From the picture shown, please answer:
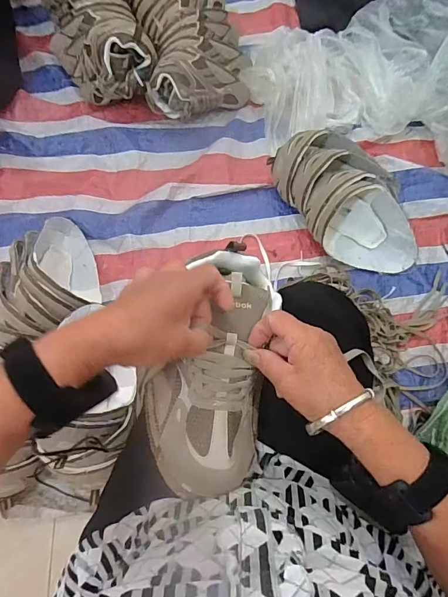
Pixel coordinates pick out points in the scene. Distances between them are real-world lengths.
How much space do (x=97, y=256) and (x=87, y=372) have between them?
26.06 inches

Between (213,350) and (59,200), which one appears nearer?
(213,350)

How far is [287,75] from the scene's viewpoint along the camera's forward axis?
912mm

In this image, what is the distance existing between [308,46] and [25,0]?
2.763 ft

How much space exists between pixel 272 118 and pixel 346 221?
0.32m

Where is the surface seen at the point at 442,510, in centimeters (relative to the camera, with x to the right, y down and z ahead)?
(16.2, 15.7, 28.2)

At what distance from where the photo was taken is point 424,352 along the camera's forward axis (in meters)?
0.81

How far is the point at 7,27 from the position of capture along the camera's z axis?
1.02 m

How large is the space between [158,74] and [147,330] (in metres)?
0.78

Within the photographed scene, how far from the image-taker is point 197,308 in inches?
13.97

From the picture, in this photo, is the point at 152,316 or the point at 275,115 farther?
the point at 275,115

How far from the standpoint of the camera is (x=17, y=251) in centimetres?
76.9

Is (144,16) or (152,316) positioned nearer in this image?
(152,316)

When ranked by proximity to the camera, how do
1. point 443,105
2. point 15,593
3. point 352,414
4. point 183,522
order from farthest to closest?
point 443,105
point 15,593
point 183,522
point 352,414

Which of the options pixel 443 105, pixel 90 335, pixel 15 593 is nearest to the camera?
pixel 90 335

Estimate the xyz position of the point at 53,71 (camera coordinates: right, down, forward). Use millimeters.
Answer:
(-468, -624, 1046)

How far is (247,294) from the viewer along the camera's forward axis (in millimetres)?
385

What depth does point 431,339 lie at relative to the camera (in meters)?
0.81

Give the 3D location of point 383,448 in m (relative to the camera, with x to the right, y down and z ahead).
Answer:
(0.124, 0.117, 0.295)

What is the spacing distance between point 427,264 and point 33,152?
0.99 meters

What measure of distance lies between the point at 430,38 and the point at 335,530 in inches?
44.32

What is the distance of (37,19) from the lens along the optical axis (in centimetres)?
110.7

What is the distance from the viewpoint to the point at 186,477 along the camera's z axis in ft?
1.19
